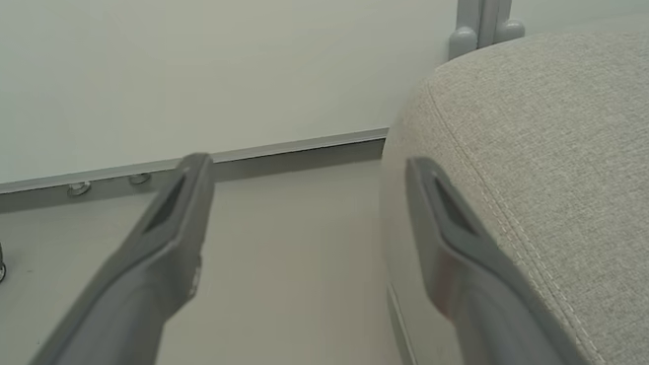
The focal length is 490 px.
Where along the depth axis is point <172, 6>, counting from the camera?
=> 616 mm
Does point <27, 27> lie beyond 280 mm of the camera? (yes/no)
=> yes
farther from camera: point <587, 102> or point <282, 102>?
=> point <282, 102>
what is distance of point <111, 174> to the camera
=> 785 mm
